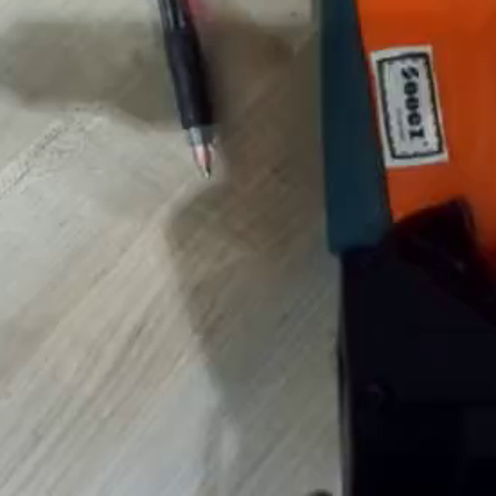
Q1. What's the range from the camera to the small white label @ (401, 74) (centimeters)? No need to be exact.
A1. 19 cm

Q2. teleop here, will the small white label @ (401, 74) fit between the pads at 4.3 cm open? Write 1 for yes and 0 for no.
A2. 1

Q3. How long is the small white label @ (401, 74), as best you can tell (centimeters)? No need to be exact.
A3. 3 cm

